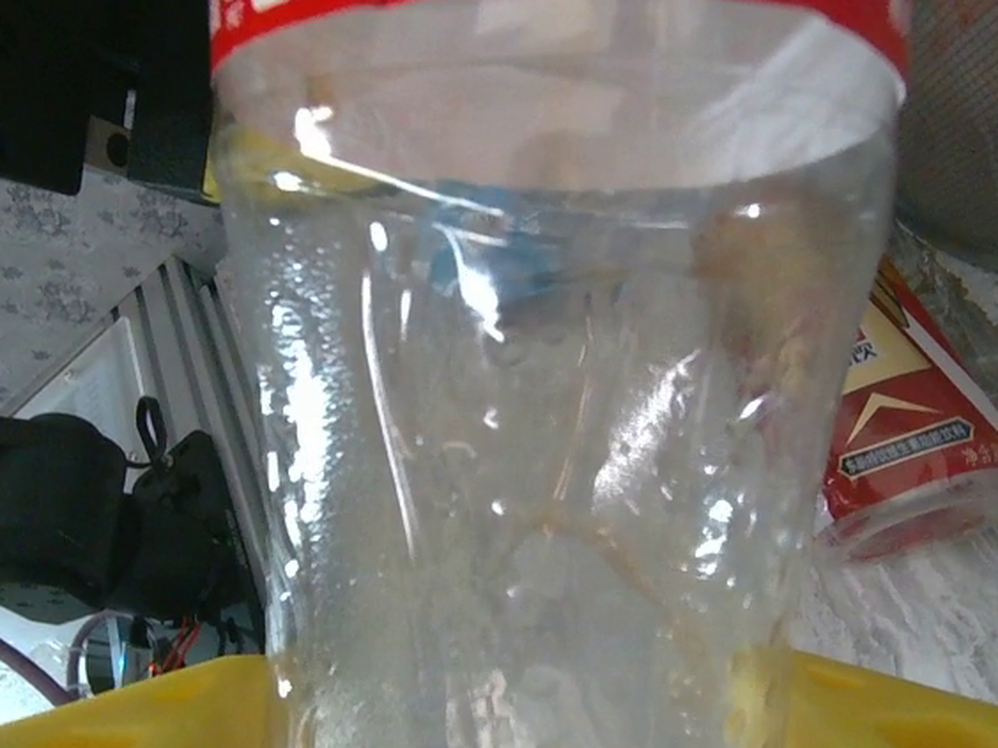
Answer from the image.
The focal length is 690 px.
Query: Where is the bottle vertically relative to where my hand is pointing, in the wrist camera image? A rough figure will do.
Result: Just 55 mm up.
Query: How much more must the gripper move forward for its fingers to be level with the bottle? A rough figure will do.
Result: 20 mm forward.
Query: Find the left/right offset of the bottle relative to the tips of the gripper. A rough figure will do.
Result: Close to 6 mm to the right.
